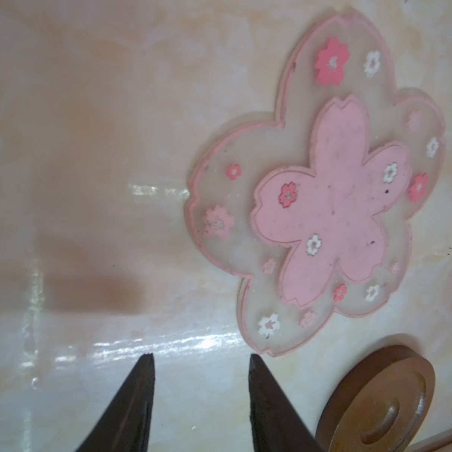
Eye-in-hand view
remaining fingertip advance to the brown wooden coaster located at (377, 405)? around 45mm
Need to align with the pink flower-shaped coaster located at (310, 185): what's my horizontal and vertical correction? 54mm right; 47mm up
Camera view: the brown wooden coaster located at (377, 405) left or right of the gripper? right
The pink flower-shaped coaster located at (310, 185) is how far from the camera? around 123mm
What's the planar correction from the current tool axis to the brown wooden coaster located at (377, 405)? 130mm right; 107mm down
